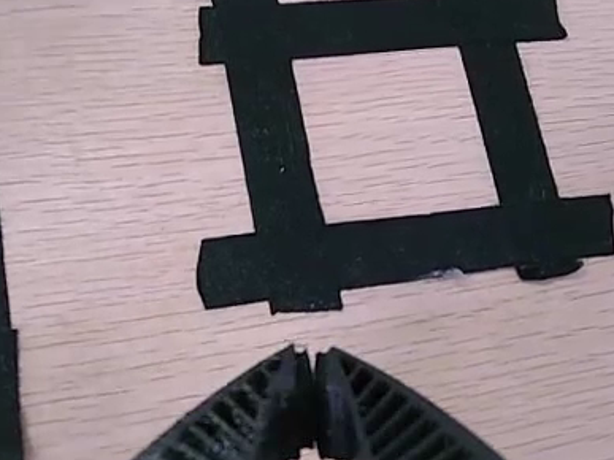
the spot at x=73, y=59 distance from the black tape square at pixel x=395, y=141 - 9 cm
camera range to the spot at x=392, y=356 - 18 cm
straight-line distance the spot at x=69, y=321 to the spot at x=538, y=5 - 17 cm
depth order the spot at x=69, y=321 vs the spot at x=538, y=5 - farther - the spot at x=538, y=5
